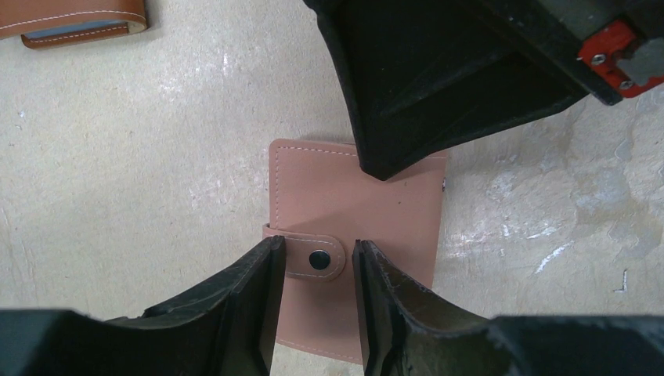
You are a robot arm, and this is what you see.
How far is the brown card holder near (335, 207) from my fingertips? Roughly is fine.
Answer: around 0.02 m
